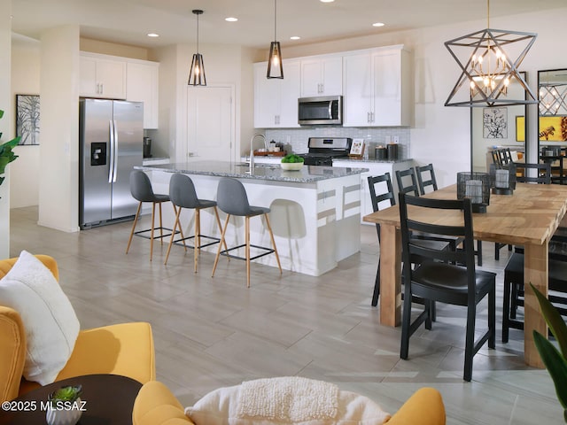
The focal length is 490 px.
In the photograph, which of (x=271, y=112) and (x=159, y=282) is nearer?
(x=159, y=282)

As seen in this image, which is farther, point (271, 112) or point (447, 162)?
point (271, 112)

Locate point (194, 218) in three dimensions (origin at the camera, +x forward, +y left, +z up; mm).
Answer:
(5340, 971, -63)

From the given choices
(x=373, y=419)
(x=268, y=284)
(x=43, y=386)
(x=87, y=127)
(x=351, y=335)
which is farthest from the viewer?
(x=87, y=127)

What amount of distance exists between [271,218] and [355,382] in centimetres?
241

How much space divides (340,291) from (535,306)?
5.24ft

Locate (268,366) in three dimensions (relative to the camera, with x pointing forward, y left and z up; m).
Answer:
(2.66, 0.08, -0.84)

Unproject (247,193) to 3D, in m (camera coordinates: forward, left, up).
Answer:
(4.86, 0.36, 0.19)

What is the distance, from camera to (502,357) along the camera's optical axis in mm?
2762

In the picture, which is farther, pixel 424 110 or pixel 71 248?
pixel 424 110

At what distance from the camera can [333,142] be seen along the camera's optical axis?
729cm

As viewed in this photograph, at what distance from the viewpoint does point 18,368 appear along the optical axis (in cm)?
153

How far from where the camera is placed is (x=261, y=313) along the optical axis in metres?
3.45

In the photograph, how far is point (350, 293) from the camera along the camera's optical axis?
388cm

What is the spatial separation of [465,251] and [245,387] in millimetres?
1877

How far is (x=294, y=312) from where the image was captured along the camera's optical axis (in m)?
3.48

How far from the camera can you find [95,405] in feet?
4.61

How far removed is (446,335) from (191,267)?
245 cm

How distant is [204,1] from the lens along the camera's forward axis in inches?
203

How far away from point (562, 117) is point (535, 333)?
5.42m

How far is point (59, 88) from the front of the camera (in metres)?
6.24

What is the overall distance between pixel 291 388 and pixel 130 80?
23.6 feet

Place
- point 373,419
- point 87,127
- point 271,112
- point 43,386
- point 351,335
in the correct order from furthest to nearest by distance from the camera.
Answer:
point 271,112 > point 87,127 > point 351,335 > point 43,386 > point 373,419
